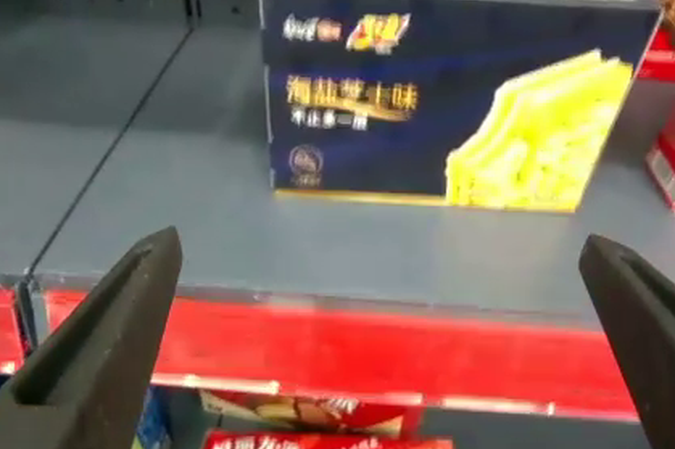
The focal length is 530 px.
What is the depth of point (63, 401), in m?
0.076
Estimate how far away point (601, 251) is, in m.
0.112
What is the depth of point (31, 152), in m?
0.302
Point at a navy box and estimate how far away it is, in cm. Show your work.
Location: (451, 78)
Opposite edges: (268, 92), (625, 92)
Size in pixels = 625 − 268 = 357 px
Physical size ≈ 15.8 cm
Depth = focal length × physical size ÷ size in pixels = 530 × 15.8 ÷ 357 = 23.5 cm
